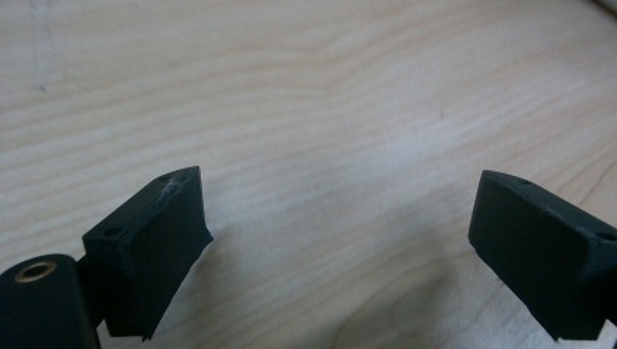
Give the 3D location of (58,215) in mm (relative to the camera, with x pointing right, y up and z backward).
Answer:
(-83, -14, -105)

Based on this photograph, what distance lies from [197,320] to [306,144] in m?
0.07

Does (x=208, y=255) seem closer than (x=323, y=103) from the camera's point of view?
Yes

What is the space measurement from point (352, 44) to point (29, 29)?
155 mm

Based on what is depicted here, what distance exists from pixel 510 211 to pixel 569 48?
0.469 feet

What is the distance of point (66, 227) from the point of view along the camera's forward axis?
103 mm

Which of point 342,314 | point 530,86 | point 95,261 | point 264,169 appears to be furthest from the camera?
point 530,86

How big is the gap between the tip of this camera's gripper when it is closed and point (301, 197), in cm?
1.3

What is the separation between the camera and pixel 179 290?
9.5 cm

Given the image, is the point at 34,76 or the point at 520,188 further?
the point at 34,76

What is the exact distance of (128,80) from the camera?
0.445 ft

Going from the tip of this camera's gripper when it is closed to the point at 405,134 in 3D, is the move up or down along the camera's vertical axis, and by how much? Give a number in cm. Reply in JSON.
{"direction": "up", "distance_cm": 2.3}

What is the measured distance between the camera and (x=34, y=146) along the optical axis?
0.12 meters

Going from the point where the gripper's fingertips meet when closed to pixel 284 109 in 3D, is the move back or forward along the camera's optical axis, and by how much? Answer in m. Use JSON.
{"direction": "forward", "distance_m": 0.019}

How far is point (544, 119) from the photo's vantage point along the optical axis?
136 mm

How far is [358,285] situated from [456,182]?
2.17 inches

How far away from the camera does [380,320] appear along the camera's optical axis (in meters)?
0.09

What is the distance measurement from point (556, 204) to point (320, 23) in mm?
134

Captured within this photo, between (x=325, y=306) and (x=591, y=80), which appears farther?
(x=591, y=80)

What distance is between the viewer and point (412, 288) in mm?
99

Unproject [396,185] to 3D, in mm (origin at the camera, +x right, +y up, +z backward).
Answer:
(33, -4, -117)

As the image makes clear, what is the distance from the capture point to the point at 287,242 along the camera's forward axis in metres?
0.10

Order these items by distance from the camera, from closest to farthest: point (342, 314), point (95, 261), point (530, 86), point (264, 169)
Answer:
1. point (95, 261)
2. point (342, 314)
3. point (264, 169)
4. point (530, 86)

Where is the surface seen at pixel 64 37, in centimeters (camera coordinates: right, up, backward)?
(-11.5, 6.5, -14.8)

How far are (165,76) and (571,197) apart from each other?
0.17 metres

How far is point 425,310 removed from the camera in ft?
0.32

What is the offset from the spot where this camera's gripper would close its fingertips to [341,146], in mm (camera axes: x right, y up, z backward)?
(3, 18, -12)
